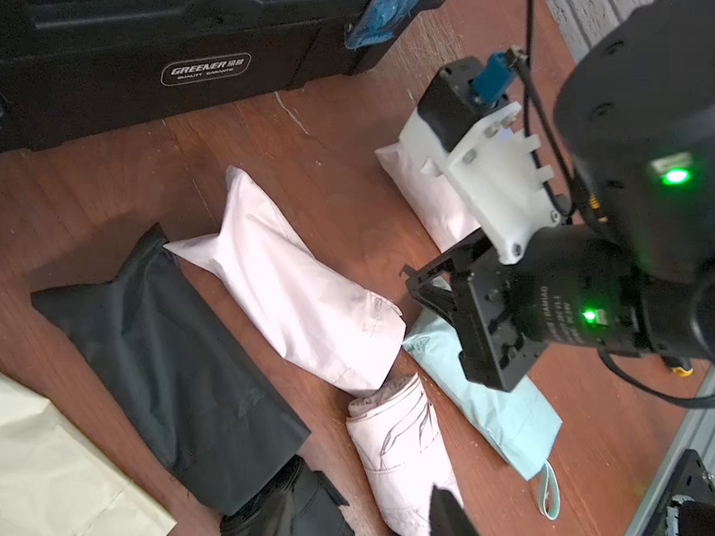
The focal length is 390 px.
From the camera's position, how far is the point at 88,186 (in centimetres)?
26.1

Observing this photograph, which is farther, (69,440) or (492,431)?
(492,431)

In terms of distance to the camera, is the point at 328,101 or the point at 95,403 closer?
the point at 95,403

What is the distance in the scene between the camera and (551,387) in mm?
405

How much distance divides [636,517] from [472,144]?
1.531ft

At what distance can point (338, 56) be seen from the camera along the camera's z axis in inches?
12.91

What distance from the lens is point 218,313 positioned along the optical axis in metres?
0.275

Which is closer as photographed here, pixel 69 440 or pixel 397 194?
pixel 69 440

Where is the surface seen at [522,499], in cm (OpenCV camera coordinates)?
(15.4, 20.3, 35.6)

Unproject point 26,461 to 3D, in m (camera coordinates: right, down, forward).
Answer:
(-0.173, 0.095, 0.204)

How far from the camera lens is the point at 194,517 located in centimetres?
24.1

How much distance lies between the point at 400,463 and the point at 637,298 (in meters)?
0.181

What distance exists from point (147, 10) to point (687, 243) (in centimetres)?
23.6

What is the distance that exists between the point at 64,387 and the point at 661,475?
60.7 centimetres

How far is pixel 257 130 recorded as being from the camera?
1.066 ft

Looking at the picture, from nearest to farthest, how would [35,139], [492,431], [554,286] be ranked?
[554,286], [35,139], [492,431]

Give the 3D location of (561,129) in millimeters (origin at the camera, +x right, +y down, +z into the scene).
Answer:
(64, -40, 122)

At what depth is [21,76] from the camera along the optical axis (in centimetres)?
18.4

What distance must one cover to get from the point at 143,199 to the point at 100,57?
0.094 m

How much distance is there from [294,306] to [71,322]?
0.124 meters

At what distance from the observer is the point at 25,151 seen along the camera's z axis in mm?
250

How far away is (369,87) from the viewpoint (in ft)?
1.280

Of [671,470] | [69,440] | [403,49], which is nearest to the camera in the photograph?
[69,440]
